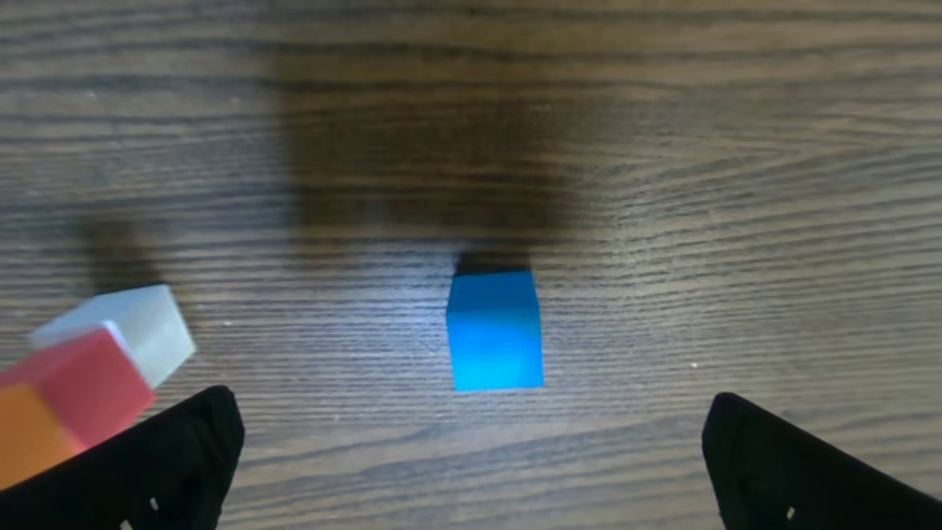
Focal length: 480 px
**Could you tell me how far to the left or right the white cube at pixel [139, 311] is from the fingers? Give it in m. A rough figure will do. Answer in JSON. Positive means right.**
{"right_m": -0.10}

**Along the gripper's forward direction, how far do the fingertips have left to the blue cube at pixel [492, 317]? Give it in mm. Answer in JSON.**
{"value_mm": 36}

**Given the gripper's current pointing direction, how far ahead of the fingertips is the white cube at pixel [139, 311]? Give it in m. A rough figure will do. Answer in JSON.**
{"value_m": 0.05}

